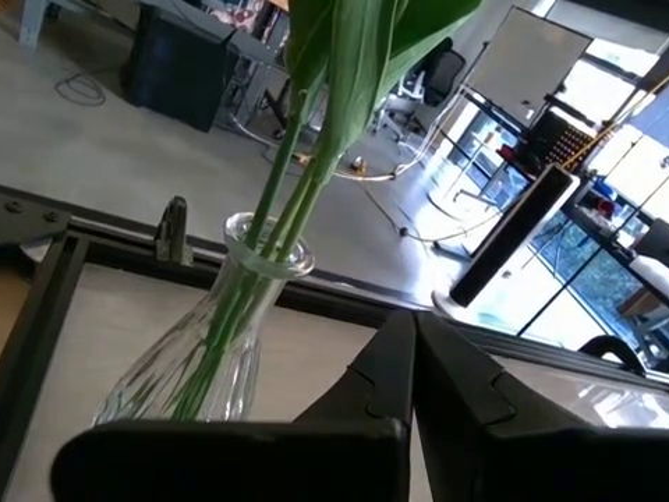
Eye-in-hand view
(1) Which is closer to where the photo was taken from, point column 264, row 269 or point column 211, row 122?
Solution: Point column 264, row 269
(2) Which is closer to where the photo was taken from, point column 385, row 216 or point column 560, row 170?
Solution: Point column 560, row 170
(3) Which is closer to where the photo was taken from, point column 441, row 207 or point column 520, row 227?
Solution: Point column 520, row 227
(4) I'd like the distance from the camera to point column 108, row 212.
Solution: 1.69m
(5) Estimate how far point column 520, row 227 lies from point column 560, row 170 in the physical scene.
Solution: 0.33m
